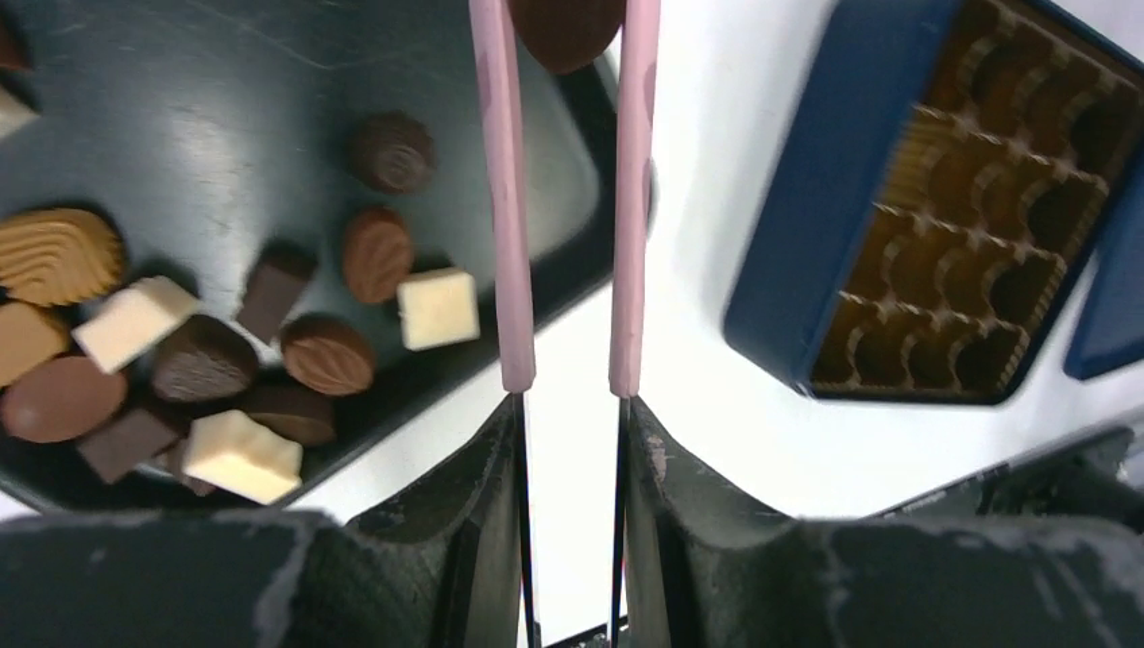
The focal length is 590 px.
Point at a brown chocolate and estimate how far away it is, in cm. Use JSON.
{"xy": [57, 404], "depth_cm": 18.2}
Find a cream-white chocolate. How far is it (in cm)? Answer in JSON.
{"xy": [240, 458], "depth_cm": 19.5}
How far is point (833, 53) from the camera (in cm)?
25.1
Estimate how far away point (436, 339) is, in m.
0.225
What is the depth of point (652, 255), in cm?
27.0
